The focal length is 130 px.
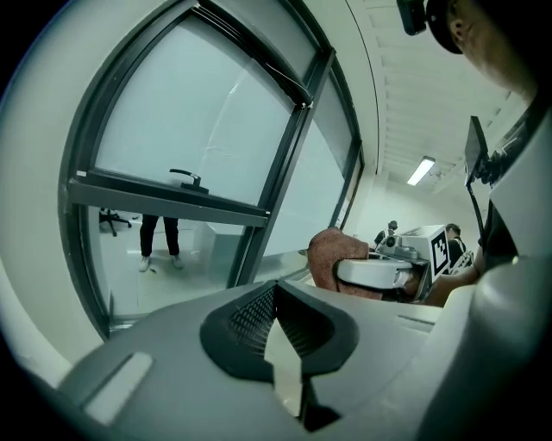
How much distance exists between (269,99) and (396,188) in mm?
4112

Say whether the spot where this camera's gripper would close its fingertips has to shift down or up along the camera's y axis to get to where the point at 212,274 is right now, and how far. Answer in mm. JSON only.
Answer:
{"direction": "down", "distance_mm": 341}

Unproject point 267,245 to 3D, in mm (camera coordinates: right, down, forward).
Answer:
(-76, 222, 1067)

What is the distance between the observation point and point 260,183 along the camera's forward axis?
77.6 centimetres

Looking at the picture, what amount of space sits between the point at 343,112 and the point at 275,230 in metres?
1.825

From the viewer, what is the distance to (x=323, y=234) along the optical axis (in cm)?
17.9

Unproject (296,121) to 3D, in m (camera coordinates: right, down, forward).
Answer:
(0.124, -0.629, 0.719)

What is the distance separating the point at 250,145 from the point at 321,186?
42.63 inches

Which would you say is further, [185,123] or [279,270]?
[279,270]

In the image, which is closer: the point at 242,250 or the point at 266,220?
the point at 266,220

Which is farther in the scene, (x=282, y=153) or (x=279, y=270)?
(x=279, y=270)

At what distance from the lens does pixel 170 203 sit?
395 millimetres

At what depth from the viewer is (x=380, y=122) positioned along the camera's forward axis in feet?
4.781

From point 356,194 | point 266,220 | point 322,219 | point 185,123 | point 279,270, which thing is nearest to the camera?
point 185,123

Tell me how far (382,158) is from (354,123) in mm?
1465

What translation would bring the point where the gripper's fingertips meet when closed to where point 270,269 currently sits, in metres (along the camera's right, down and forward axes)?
(-0.083, 0.517, 1.320)

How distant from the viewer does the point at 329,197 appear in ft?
5.939

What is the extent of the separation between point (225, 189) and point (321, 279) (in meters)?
0.607

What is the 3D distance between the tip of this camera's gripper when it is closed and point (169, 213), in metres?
0.505

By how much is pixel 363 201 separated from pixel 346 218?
650 mm

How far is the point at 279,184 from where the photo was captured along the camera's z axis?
0.789m

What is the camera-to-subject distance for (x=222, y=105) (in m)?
0.447

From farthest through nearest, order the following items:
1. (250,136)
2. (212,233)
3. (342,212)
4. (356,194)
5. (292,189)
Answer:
(356,194)
(342,212)
(292,189)
(212,233)
(250,136)

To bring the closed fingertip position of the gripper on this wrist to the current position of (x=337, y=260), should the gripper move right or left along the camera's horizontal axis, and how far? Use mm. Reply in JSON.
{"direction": "right", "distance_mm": 70}

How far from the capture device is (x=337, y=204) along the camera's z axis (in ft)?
7.414

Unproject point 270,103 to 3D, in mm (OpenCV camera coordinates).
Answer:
(-38, -668, 604)

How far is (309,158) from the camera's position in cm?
110.5
